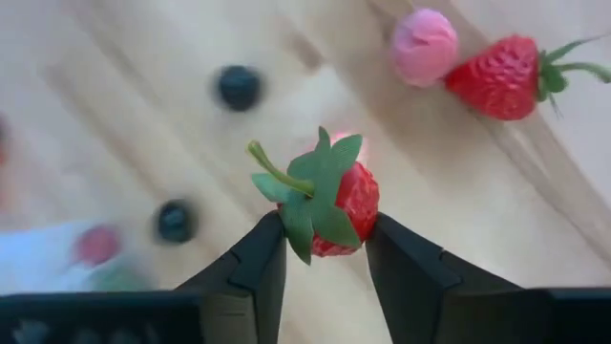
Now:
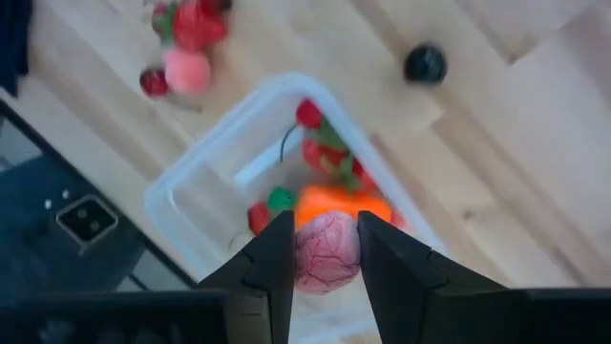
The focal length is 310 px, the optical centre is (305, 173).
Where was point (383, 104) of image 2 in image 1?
[157, 249]
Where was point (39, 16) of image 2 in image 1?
out of view
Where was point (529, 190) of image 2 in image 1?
out of view
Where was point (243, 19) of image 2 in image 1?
[19, 151]
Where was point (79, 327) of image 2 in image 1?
on the gripper
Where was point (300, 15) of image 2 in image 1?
[74, 154]
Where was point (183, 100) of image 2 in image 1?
out of view
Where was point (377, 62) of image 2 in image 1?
[146, 208]
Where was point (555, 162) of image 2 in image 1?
[320, 323]
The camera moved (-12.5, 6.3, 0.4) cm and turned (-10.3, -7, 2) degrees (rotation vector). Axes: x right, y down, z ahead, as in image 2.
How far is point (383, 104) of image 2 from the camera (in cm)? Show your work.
Same point in image 1: (157, 249)
Lens distortion: small
Without the rotation = (157, 249) rotated by (10.3, 7, -2) degrees = (206, 194)
Shift in x = 206 − 383 = -177 px
Pixels from centre = 206 − 305 = -99 px
Depth = (focal length × move right − pixels from centre × move ahead) ÷ shift = (310 × (-12.5) − (-99) × 0.4) ÷ (-177) = (-3875 − (-39.6)) ÷ (-177) = -3835.4 ÷ (-177) = 21.7 cm
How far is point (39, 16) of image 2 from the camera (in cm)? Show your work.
Same point in image 1: out of view, so can't triangulate
Depth by eye ≈ 27.1 cm
